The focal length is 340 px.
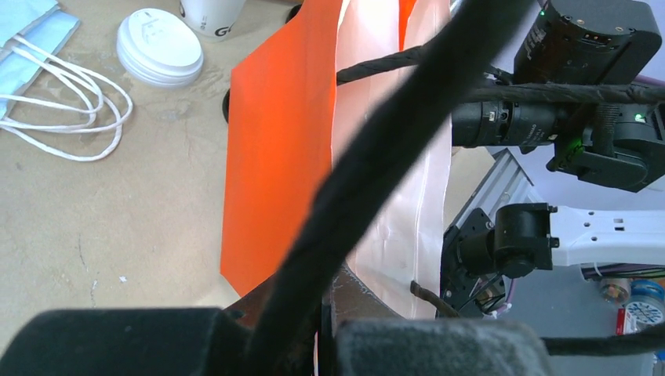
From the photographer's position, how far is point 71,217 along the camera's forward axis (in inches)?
12.14

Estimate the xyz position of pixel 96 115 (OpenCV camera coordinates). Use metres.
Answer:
(-0.250, -0.078, 0.345)

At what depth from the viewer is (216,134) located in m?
0.406

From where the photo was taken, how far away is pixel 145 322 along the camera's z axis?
0.034 m

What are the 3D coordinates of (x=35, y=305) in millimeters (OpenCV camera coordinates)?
(-251, 95, 277)

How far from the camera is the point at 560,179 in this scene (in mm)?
679

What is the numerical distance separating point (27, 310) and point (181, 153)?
7.57 inches

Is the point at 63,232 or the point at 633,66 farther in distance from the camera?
the point at 63,232

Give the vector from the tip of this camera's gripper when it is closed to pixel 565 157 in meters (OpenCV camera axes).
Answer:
(0.189, -0.052, 0.119)

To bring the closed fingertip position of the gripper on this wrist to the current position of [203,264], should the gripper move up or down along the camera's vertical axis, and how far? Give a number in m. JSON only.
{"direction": "down", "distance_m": 0.052}

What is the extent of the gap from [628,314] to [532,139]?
72.4 centimetres

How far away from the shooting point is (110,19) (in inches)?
15.27

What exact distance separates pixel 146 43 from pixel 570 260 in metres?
0.544

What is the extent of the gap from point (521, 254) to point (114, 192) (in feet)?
1.536

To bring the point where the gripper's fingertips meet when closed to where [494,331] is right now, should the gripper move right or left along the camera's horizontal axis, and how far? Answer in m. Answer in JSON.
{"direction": "right", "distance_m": 0.023}

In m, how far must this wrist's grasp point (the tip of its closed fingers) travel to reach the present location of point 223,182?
0.276

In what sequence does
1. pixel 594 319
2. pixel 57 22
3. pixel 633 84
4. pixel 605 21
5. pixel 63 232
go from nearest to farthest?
pixel 605 21 → pixel 633 84 → pixel 63 232 → pixel 57 22 → pixel 594 319

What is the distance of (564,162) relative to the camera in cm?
26.6

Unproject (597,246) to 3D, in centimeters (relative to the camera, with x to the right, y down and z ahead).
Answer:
(29.3, 6.2, 37.5)

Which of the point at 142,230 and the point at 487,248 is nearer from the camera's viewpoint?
the point at 142,230

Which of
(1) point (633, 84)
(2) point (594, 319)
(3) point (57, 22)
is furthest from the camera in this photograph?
(2) point (594, 319)

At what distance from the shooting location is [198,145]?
39.1 centimetres

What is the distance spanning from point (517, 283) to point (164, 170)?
0.579 m

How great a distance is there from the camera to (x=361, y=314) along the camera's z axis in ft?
0.247

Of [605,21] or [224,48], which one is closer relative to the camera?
[605,21]

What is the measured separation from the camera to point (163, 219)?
0.347m

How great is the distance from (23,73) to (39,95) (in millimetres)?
21
